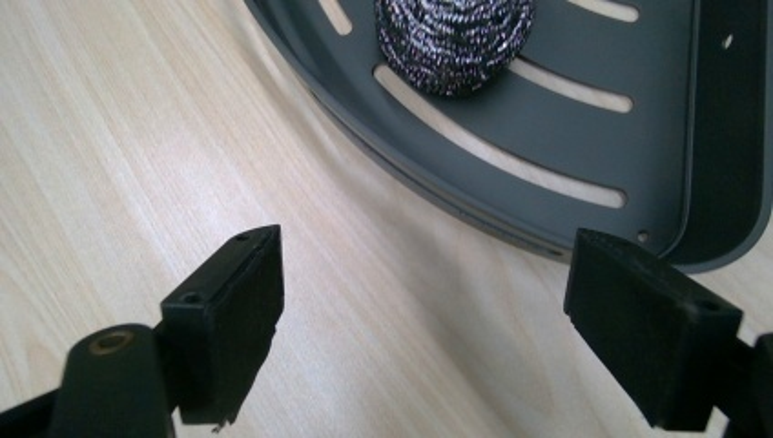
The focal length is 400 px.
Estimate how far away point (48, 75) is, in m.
0.191
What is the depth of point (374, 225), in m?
0.169
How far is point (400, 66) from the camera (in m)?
0.160
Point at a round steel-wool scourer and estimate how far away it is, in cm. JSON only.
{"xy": [449, 41], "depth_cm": 13.8}
